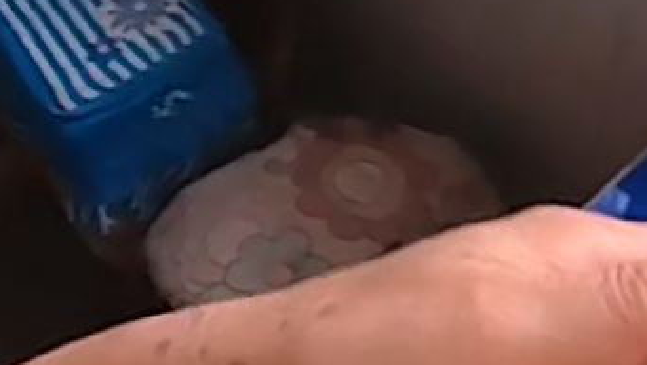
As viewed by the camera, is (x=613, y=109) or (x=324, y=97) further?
(x=324, y=97)

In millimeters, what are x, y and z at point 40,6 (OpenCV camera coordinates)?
(-315, -196, 1288)

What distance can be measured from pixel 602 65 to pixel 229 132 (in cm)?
45.6

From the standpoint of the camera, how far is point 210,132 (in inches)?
52.85

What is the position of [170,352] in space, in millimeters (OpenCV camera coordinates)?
(-38, 42, 291)

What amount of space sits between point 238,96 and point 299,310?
108.4 centimetres

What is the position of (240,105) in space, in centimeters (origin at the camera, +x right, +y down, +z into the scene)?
(-9.7, -9.1, 136.0)

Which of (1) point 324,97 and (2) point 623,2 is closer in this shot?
(2) point 623,2

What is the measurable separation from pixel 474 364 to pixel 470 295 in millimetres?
15

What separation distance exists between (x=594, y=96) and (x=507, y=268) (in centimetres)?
88.6

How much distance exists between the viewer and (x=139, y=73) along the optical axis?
1.253 meters

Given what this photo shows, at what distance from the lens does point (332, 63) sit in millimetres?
1375

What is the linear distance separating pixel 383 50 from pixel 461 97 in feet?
0.408

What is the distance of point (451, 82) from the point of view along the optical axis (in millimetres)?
1263

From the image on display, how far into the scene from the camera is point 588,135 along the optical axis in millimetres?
1125

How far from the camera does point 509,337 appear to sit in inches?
10.03

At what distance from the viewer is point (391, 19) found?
4.340ft

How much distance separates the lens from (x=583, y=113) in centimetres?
113.1

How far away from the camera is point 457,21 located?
1250 millimetres

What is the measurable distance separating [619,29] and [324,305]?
87.7cm
